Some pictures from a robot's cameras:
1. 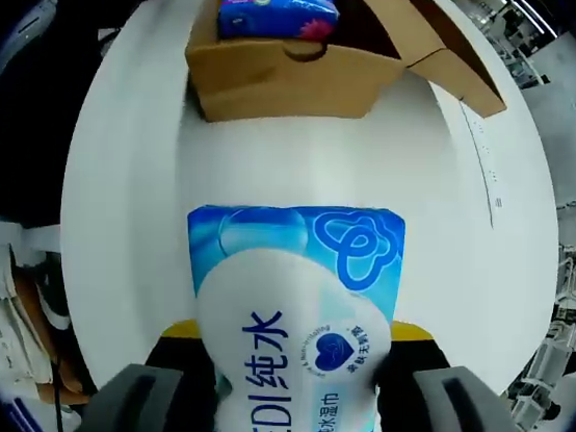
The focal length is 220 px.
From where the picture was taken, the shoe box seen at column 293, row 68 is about 128 mm away.
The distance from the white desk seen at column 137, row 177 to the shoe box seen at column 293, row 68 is 168 mm.
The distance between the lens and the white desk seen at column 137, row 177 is 172 mm.
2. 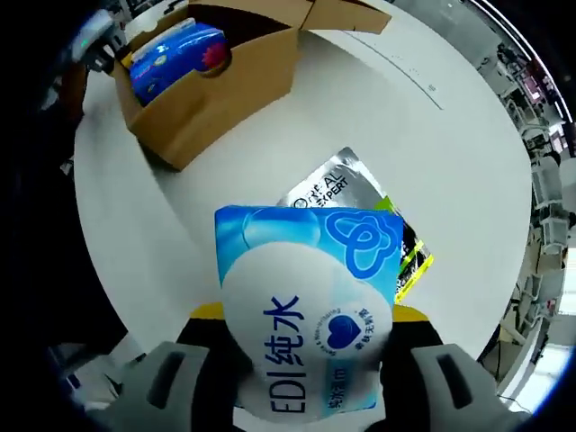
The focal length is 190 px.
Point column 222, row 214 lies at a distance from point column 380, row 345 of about 88 mm.
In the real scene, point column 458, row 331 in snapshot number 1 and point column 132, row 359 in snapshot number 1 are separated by 386 mm, point to point.
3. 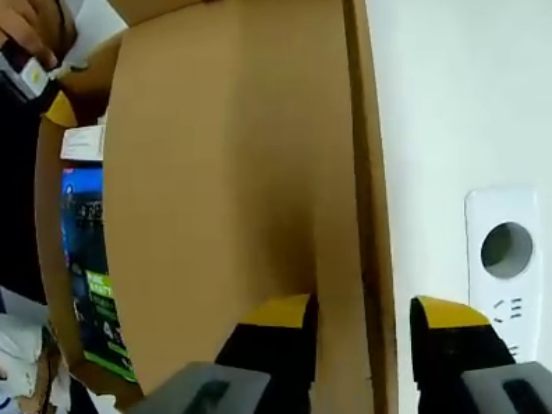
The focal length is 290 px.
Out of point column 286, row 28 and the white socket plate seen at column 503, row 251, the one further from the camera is the white socket plate seen at column 503, row 251.
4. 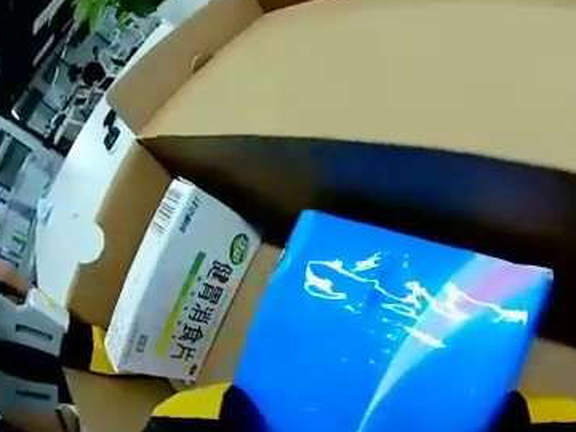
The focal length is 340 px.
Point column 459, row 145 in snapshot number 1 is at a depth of 223 mm.
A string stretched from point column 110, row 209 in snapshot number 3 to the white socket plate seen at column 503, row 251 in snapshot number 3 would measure 257 mm.
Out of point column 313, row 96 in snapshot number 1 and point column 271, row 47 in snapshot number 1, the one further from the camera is point column 313, row 96 in snapshot number 1.
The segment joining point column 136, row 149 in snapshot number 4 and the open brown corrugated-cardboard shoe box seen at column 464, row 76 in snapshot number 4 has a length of 194 mm.
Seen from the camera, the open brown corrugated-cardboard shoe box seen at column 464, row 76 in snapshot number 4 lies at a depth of 83 mm.
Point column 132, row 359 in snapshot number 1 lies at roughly 146 mm from the camera.
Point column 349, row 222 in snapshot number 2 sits 71 mm from the camera.
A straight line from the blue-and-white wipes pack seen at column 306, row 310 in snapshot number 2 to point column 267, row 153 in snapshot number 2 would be 151 mm long.
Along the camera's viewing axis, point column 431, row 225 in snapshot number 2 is 186 mm out.
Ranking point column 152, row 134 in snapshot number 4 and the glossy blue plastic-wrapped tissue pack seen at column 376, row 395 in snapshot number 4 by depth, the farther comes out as point column 152, row 134 in snapshot number 4.
